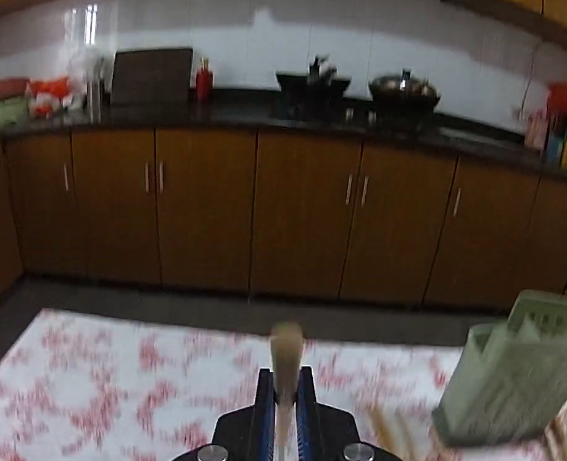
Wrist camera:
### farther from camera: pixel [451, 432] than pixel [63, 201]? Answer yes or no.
no

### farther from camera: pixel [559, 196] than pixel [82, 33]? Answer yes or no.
no

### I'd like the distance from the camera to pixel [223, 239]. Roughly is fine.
1.5 m

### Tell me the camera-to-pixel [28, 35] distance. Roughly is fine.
1.7 m

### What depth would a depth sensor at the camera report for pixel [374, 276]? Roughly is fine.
1.6 m

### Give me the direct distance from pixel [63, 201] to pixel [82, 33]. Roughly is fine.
1.0 m

